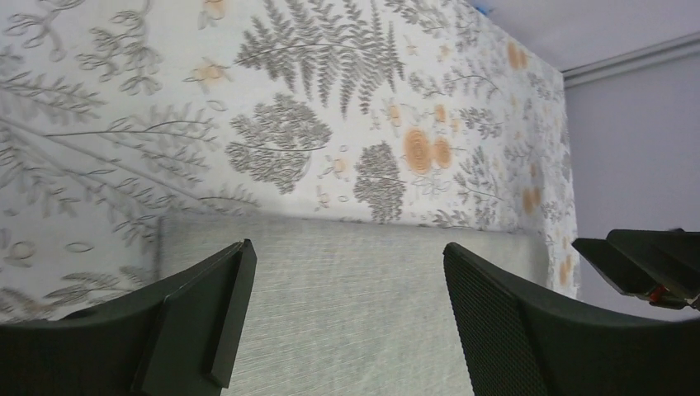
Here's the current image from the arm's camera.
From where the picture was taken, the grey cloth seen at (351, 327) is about 0.24 meters away.
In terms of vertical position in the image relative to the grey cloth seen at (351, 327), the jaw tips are further up.
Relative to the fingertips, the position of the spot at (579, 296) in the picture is lower.
